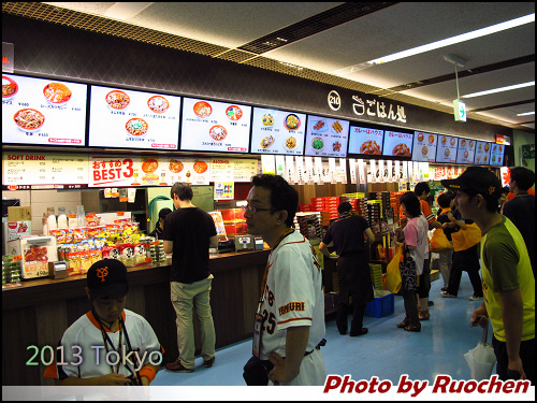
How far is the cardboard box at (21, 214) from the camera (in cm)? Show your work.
Edges: (7, 214), (31, 213)
Real size ≈ 24.6 cm
Size in the image = √((31 - 7)² + (214 - 213)²) = 24 px
Focal length ≈ 420 px
Depth = focal length × real size / size in the image = 420 × 24.6 / 24 = 430.5 cm
